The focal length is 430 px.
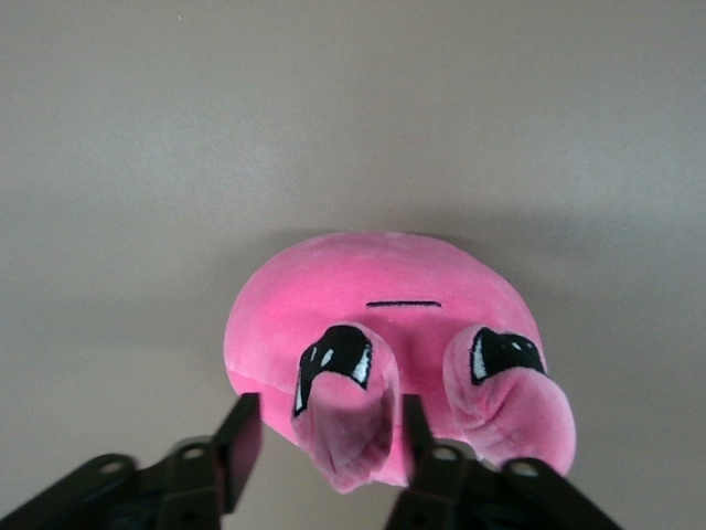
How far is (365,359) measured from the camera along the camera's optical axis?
0.507 feet

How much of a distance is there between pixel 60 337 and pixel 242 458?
0.283m

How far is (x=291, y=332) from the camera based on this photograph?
20.3 centimetres

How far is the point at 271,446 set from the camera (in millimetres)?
353

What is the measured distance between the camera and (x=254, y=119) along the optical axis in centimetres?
30.7

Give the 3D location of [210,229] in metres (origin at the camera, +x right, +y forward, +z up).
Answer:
(-0.110, 0.321, 0.031)

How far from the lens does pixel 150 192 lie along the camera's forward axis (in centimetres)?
31.7

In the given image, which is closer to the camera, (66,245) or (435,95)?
(435,95)

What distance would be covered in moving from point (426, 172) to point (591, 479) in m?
0.289

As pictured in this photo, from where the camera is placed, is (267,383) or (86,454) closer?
(267,383)

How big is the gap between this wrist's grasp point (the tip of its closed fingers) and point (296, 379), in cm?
4.2

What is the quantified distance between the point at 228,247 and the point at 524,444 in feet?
0.813

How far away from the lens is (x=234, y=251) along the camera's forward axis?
324 millimetres

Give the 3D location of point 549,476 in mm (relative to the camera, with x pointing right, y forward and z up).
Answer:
(47, 103, -50)

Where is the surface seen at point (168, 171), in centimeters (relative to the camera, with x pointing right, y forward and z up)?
(-13.9, 31.4, 7.2)

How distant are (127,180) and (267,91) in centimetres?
12.4

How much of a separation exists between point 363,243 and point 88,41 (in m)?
0.251

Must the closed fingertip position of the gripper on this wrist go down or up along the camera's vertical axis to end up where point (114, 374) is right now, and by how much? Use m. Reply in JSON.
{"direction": "down", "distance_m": 0.023}

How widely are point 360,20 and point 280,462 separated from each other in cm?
34.5

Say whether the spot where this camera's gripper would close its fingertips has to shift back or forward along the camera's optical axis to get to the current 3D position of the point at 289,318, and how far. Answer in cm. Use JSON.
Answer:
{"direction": "forward", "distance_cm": 4.1}

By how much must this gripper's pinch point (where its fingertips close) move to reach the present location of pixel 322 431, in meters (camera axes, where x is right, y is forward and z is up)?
(-0.001, -0.017, 0.007)

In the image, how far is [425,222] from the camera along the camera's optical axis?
0.319 metres

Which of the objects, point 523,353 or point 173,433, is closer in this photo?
point 523,353

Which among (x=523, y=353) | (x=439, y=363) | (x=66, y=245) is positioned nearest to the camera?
(x=523, y=353)

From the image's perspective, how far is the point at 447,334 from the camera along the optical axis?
0.604 ft

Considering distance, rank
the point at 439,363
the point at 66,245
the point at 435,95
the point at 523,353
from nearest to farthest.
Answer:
the point at 523,353 < the point at 439,363 < the point at 435,95 < the point at 66,245

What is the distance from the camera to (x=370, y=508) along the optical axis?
0.362m
